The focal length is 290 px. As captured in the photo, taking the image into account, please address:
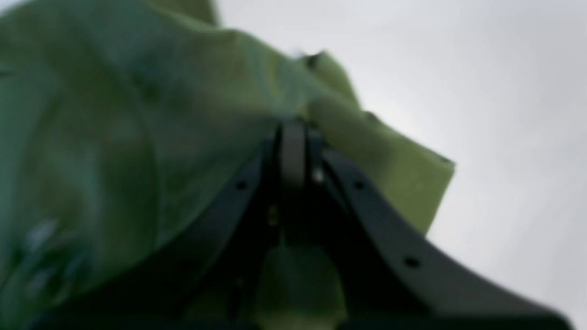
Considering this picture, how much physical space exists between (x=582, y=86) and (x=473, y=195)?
8.2 centimetres

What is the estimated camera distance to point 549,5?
5.61 inches

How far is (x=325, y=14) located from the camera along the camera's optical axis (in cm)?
14.2

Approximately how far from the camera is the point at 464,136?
0.501 ft

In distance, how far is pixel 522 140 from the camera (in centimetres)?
15.4

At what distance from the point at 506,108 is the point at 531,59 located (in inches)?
1.09

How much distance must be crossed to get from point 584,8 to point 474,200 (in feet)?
0.371

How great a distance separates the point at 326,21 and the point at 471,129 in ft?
0.308

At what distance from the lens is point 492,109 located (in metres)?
0.151

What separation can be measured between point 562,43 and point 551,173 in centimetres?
6.9

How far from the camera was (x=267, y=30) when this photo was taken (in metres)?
0.143

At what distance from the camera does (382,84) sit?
14.8 cm

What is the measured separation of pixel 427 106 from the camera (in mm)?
150

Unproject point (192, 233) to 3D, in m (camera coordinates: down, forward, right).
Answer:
(0.015, 0.067, -0.022)

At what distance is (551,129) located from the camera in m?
0.153

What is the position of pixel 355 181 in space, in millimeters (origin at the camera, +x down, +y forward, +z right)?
(5, 85, 18)

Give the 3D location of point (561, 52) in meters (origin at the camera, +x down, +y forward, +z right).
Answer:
(-0.059, 0.146, 0.140)
